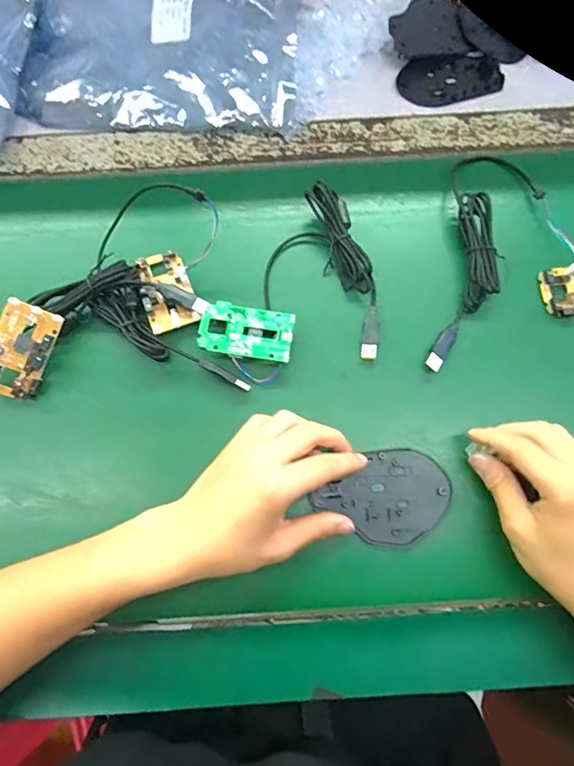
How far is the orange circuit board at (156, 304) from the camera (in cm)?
38.3
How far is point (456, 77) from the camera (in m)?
0.46
